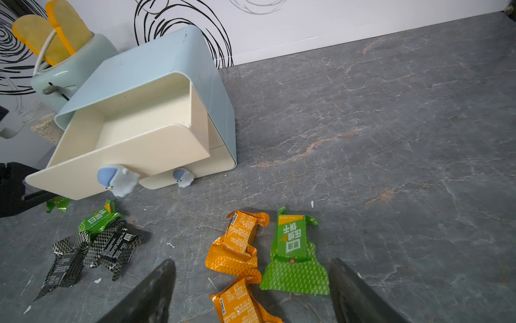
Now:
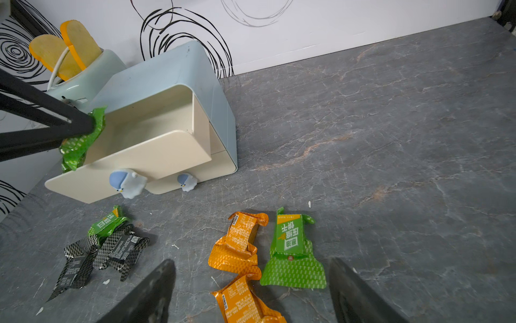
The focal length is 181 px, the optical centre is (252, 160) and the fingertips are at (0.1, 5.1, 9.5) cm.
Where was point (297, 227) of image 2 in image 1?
[300, 228]
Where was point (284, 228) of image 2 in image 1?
[286, 229]
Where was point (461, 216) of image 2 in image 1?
[472, 220]
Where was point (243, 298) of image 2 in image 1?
[241, 302]
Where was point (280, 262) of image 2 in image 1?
[281, 265]
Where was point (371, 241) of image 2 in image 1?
[376, 245]
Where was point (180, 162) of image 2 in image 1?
[175, 158]
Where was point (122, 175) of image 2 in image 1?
[112, 171]
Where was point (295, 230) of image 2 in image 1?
[298, 232]
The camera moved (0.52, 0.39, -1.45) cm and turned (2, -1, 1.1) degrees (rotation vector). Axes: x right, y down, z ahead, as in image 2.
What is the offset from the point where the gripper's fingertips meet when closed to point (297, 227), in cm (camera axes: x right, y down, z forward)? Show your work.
In image 1: (300, 228)
Lens distortion: small
With the camera's turn undone = (300, 228) rotated by (-2, 1, -1.1) degrees = (305, 235)
Shift in x = 305 - 297 = 8 px, too small to triangulate
Depth by eye ≈ 21.5 cm
Right of the camera ≈ 5.4 cm
Down from the camera ≈ 7.4 cm
Offset = (right, down, depth) - fingertips = (5.4, 7.4, 21.5) - (0.1, 5.1, 9.5) = (5.3, 2.3, 12.0) cm
Between the fingers? no
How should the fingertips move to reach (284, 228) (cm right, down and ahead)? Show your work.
In image 1: (286, 229)
Lens distortion: small
With the camera's turn undone = (286, 229) rotated by (-2, 1, -1.1) degrees = (291, 236)
Shift in y = 236 - 228 = 8 px, too small to triangulate
Depth by eye ≈ 22.0 cm
Right of the camera ≈ 3.9 cm
Down from the camera ≈ 7.7 cm
Offset = (right, down, depth) - fingertips = (3.9, 7.7, 22.0) - (0.1, 5.1, 9.5) = (3.8, 2.6, 12.5) cm
Between the fingers? no
